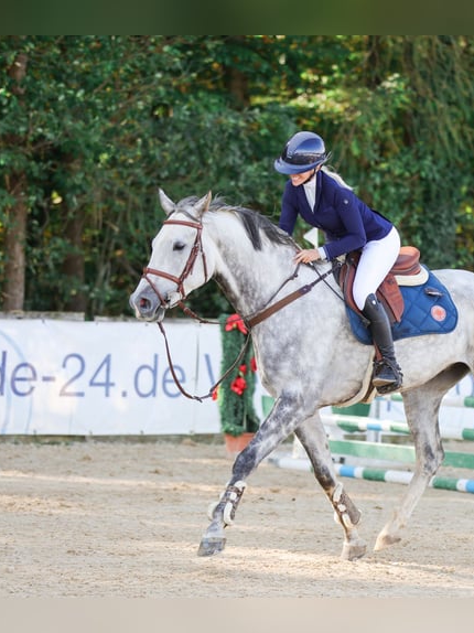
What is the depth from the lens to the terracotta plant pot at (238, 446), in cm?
2429.7
